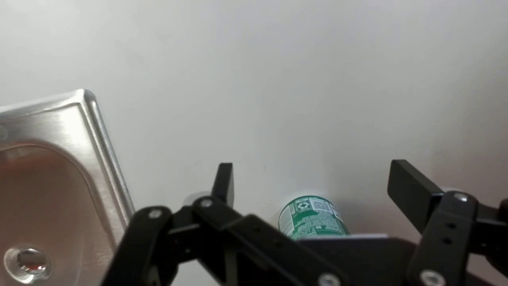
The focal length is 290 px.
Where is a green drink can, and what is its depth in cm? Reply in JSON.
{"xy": [309, 217], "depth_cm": 23.1}
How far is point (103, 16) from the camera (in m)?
0.23
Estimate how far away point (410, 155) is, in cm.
25.8
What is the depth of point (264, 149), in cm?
25.6
